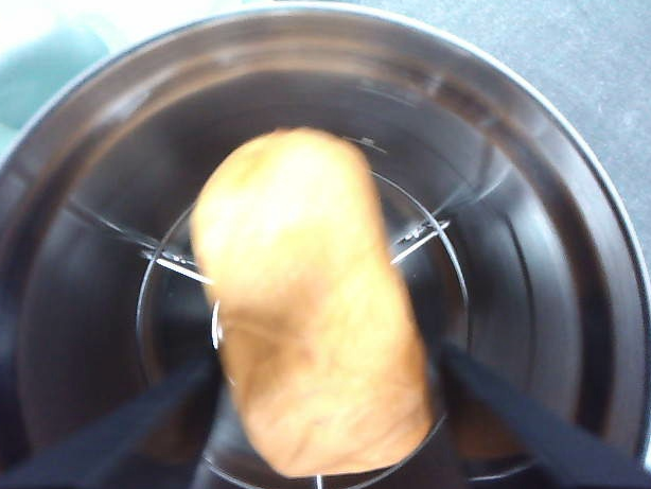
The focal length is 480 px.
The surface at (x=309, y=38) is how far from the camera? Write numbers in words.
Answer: one hundred ten millimetres
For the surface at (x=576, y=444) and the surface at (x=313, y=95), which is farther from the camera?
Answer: the surface at (x=313, y=95)
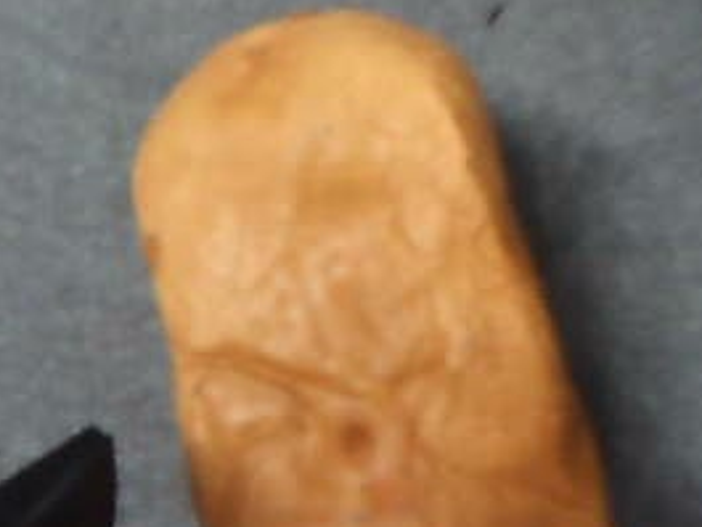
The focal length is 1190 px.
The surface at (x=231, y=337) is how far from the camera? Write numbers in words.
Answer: one hundred forty millimetres
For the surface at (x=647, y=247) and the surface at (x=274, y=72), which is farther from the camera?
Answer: the surface at (x=647, y=247)
